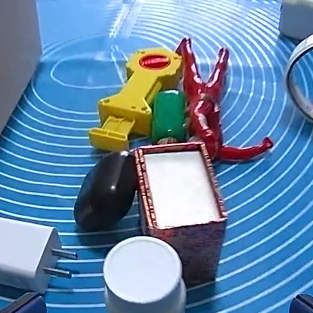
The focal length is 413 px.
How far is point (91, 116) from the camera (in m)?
0.32
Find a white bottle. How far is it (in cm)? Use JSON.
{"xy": [144, 293], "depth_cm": 15.9}
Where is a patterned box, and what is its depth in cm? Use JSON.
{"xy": [181, 202], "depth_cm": 19.3}
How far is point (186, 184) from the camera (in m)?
0.20
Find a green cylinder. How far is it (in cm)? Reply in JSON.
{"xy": [168, 117], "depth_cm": 28.4}
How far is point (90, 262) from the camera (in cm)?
23.6
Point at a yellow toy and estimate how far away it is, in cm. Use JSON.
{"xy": [137, 98], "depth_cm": 29.7}
